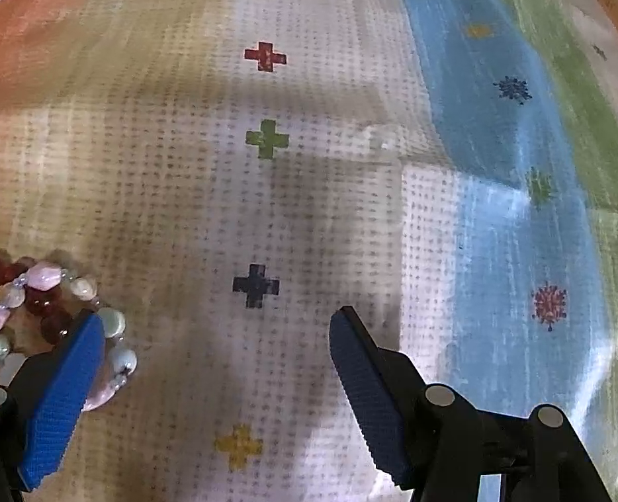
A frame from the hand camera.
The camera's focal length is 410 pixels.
Query: Distance of point (30,125) from the lens in millimeters?
Result: It's roughly 133mm from the lens.
Query: Quick one: depth of point (116,118) in millimeters?
Result: The camera is 143mm from point (116,118).
Query: Estimate the true distance between point (30,125) and point (119,112). In millimeters, please.
Result: Approximately 40mm.
Query: How far does point (491,61) sit from point (513,267) in millimeters?
Result: The distance is about 128mm.
